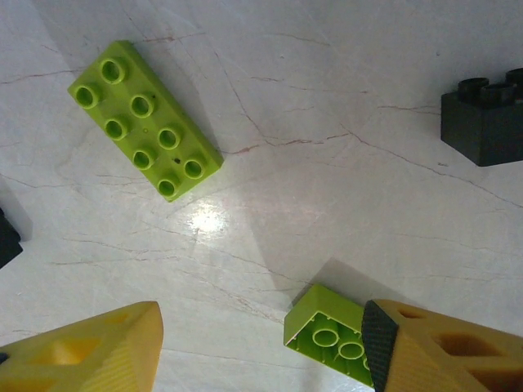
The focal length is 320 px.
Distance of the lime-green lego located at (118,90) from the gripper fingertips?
0.102 m.
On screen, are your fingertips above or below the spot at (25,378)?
Above.
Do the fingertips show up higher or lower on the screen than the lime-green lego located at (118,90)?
Lower.
